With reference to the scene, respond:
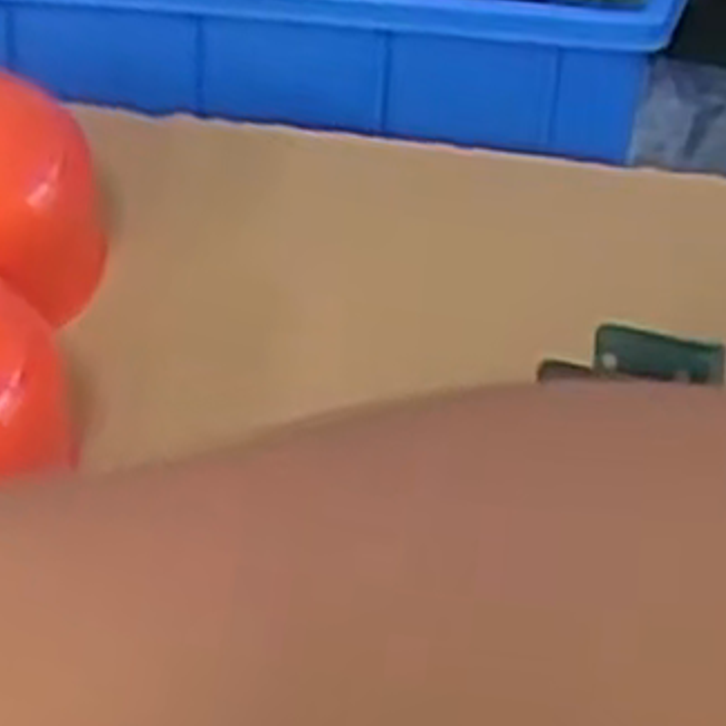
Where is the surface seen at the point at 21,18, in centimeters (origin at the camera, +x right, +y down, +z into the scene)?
(-8.4, -8.4, 41.1)

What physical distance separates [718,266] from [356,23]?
106 mm

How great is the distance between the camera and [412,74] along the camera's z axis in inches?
16.33

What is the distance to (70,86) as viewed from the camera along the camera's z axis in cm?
42.9

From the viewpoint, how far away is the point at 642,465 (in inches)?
8.34

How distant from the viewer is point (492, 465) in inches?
8.01

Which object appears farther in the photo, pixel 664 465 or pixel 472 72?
pixel 472 72

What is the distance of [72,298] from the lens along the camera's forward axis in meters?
0.346

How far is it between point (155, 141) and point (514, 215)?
8.7cm

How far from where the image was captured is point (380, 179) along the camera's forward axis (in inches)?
15.67

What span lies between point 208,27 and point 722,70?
171 millimetres

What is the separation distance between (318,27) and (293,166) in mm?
36

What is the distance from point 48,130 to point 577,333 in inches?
5.71

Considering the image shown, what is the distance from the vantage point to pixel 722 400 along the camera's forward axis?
0.228 m

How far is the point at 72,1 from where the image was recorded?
40.5cm

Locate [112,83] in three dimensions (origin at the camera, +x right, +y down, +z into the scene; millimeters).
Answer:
(-64, -71, 427)

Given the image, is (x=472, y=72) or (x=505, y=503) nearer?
(x=505, y=503)

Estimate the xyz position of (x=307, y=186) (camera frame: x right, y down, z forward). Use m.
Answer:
(-0.013, -0.042, 0.401)

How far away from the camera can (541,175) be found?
39.8cm

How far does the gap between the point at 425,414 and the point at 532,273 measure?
0.211 meters
